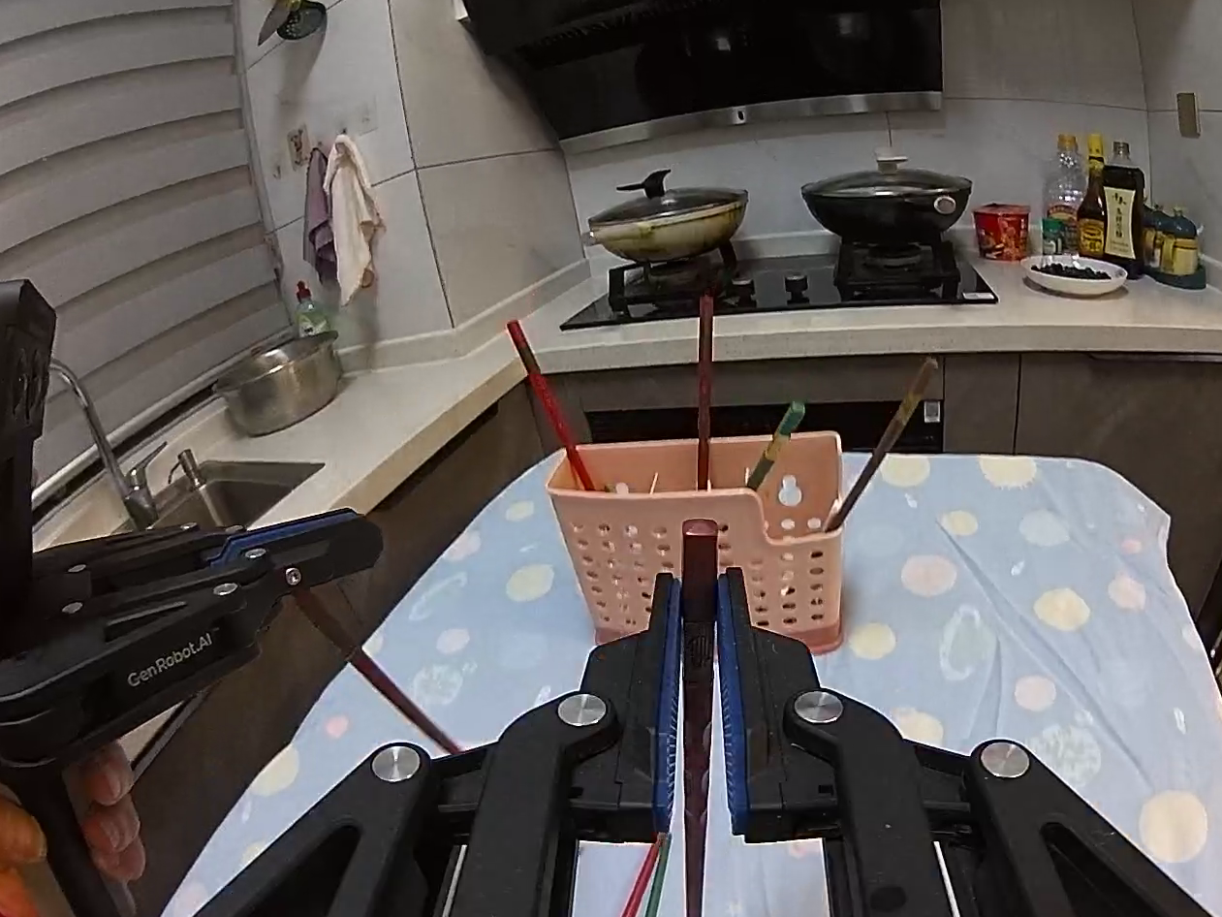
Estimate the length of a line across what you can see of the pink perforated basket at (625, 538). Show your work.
Real span ≈ 17.8 cm
Edge pixels: (566, 544), (841, 542)
Apparent span = √((841 − 566)² + (544 − 542)²) = 275 px
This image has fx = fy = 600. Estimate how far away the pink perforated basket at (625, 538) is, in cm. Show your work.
Depth = focal length × real span ÷ apparent span = 600 × 17.8 ÷ 275 = 38.8 cm
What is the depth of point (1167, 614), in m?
0.349
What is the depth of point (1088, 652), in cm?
34.4
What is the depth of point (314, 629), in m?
0.553
